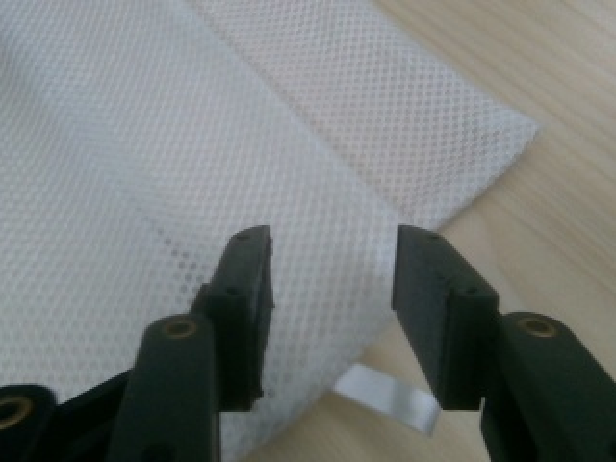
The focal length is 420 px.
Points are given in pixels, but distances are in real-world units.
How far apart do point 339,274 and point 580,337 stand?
0.087m

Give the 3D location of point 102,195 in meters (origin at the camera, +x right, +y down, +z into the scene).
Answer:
(-0.085, -0.015, 0.170)

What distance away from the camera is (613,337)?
0.150 metres

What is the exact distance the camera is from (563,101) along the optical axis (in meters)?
0.179

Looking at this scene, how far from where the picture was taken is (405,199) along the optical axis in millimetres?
167

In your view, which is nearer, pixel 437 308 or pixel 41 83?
pixel 437 308

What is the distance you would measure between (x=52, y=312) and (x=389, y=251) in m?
0.127

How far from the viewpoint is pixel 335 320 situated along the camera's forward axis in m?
0.145

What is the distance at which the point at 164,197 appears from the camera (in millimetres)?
169

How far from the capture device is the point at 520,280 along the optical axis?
6.15 inches

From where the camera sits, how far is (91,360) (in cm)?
14.0

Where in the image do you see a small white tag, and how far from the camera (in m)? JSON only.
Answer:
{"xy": [389, 397], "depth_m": 0.145}

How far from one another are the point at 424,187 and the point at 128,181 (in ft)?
0.398

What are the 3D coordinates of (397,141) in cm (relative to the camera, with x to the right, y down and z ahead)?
(3.7, -3.7, 17.5)

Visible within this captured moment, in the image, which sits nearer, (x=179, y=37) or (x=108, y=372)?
(x=108, y=372)

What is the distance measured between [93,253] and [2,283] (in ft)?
0.119

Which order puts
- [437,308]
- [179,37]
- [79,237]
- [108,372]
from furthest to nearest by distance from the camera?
[179,37] > [79,237] > [108,372] > [437,308]

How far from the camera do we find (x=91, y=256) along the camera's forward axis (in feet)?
0.530
